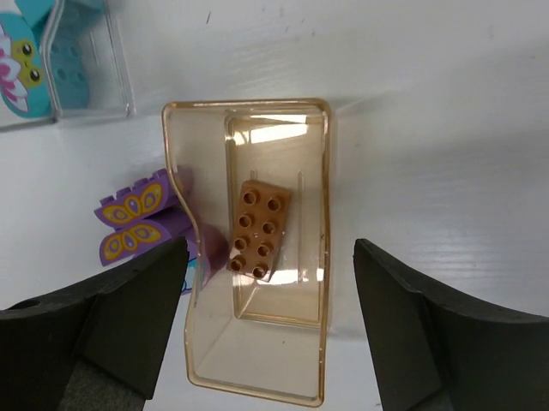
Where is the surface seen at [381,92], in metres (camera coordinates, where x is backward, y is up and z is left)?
(-0.193, 0.063, -0.057)

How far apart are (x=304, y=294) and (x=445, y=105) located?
0.486 ft

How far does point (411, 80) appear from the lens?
18.7cm

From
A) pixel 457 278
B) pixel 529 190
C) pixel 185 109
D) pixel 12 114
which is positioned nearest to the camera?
pixel 185 109

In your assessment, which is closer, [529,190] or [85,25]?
[529,190]

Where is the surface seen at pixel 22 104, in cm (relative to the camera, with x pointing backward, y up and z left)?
(-21.3, 6.3, 16.6)

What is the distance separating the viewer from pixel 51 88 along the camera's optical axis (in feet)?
0.68

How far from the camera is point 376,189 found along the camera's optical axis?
0.676 ft

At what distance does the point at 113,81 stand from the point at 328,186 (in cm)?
16.4

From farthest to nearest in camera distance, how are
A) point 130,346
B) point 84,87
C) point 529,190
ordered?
point 84,87, point 529,190, point 130,346

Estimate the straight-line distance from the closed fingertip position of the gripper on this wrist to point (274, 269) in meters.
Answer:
0.09

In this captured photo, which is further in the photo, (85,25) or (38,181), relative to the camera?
(38,181)

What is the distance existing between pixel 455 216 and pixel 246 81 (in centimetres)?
15.1

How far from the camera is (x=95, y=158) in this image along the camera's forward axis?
250 mm

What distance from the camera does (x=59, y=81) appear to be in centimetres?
20.9

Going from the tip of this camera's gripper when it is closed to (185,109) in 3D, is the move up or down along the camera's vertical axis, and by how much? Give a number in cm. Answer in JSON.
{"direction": "up", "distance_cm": 6.3}

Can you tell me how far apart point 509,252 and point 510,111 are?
0.08 metres

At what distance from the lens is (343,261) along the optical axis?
222 millimetres

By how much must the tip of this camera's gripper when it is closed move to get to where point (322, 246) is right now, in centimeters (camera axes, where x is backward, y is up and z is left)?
(-7.2, -0.9, -3.3)

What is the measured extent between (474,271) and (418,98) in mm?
111

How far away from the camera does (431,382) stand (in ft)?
0.24

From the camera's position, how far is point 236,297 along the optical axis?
0.25 meters

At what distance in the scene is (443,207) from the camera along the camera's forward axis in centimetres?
19.9

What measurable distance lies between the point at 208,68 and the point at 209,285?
144 millimetres

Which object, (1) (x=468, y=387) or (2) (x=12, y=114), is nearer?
(1) (x=468, y=387)

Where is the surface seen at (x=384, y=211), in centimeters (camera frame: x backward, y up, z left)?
(-20.8, -0.5, -6.3)

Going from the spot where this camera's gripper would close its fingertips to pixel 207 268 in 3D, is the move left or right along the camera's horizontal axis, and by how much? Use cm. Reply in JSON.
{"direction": "left", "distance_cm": 4.2}
